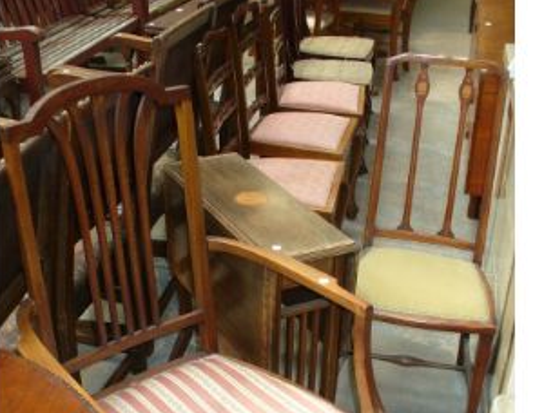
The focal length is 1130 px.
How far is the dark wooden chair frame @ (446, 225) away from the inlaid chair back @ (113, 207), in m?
0.93 meters
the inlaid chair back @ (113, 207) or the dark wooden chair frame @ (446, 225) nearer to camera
The inlaid chair back
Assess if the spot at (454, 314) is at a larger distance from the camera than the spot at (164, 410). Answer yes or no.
Yes
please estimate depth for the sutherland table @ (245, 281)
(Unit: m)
2.42 meters
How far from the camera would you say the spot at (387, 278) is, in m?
2.62 meters
